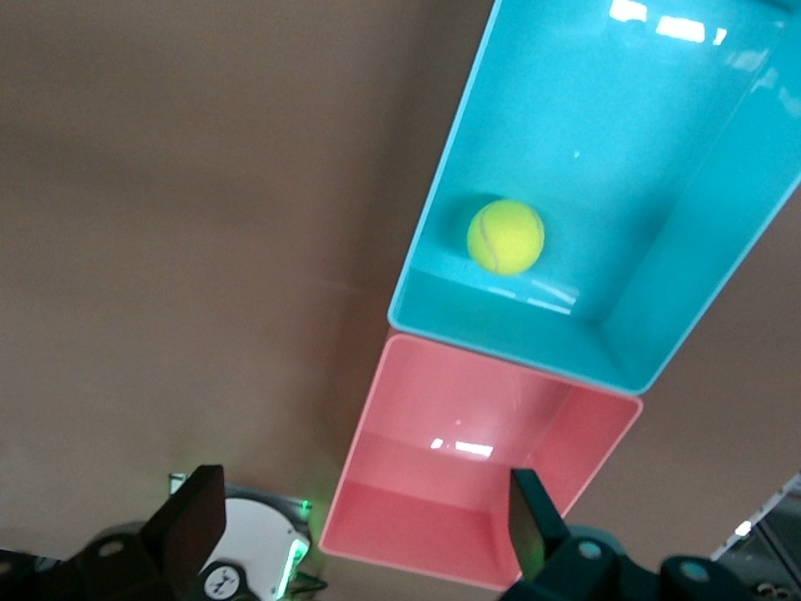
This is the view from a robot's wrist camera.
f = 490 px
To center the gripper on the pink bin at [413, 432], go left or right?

Right

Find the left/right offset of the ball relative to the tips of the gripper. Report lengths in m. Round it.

0.10 metres to the right

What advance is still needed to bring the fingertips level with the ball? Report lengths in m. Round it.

0.25 metres

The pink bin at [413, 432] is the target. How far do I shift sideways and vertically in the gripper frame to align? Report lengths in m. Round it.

0.03 metres to the right and 0.15 metres down

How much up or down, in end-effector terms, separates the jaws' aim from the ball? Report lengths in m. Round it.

0.09 metres up

